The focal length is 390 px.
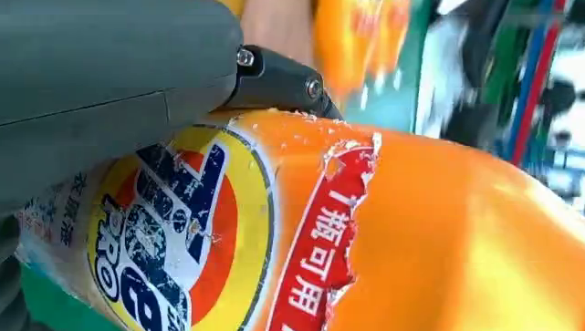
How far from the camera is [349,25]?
0.468 m

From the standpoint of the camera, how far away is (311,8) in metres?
0.480

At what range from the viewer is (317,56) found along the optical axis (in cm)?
49.8

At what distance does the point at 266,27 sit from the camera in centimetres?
41.4
